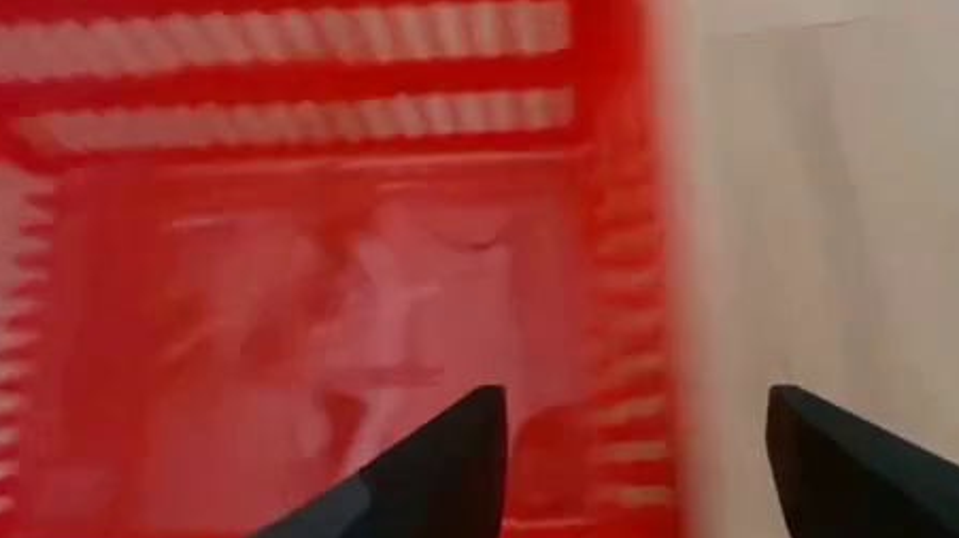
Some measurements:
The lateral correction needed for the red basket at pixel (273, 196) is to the left.
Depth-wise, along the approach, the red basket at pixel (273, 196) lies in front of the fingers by 2.4 inches.
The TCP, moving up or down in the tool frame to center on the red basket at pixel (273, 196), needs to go 0.9 inches up.
